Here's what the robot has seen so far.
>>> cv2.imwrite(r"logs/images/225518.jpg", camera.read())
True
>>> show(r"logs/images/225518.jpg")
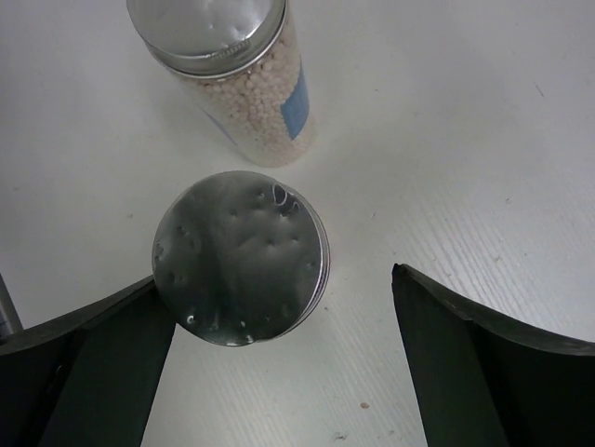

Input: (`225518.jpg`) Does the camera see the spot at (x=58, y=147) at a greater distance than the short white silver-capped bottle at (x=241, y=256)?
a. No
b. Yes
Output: b
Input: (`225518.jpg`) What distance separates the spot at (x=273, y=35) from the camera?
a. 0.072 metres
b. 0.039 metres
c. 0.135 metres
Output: c
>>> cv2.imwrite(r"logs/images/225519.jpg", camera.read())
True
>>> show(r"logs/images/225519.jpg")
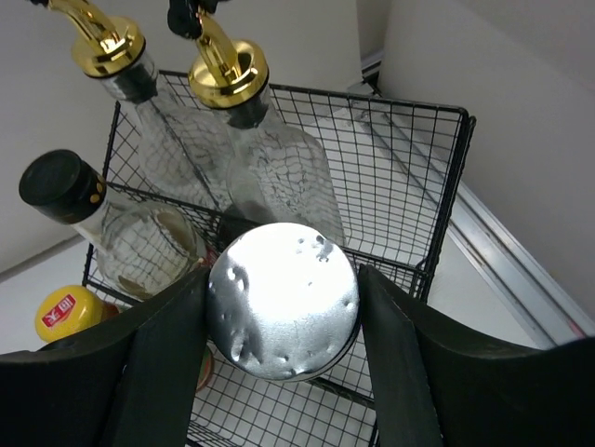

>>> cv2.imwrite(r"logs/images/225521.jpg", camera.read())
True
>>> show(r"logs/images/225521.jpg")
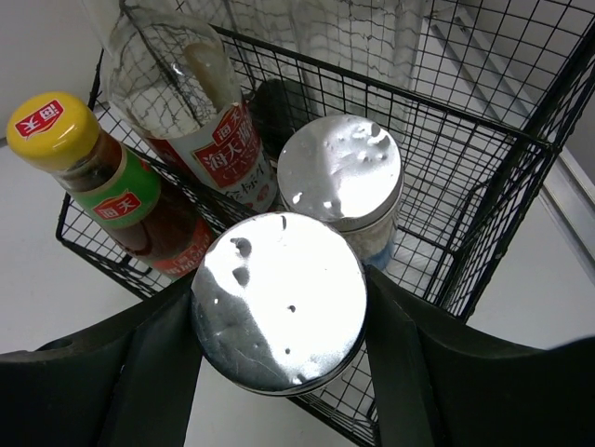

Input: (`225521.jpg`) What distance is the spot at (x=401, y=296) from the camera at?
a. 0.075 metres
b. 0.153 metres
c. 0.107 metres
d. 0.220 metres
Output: c
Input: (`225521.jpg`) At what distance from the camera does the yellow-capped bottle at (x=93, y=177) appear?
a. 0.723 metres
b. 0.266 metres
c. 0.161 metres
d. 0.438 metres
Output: c
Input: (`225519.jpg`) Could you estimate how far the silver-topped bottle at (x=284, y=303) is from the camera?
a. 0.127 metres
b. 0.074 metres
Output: a
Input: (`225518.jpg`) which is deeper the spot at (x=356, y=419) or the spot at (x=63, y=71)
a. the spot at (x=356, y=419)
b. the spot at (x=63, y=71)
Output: b
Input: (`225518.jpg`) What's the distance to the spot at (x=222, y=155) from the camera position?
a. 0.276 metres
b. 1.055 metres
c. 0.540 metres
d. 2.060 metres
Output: a
